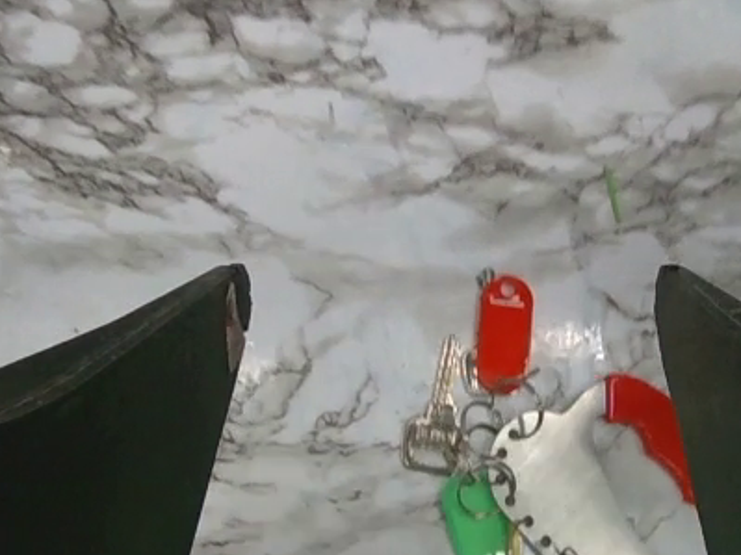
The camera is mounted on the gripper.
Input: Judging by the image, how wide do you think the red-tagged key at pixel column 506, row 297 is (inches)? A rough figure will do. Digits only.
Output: 1
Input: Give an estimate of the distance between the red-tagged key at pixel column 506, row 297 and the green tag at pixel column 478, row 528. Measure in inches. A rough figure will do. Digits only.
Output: 4
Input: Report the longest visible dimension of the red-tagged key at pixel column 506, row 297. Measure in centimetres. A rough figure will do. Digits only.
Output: 5
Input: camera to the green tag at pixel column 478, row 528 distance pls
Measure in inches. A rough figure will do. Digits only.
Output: 11
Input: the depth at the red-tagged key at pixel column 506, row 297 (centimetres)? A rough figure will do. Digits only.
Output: 30
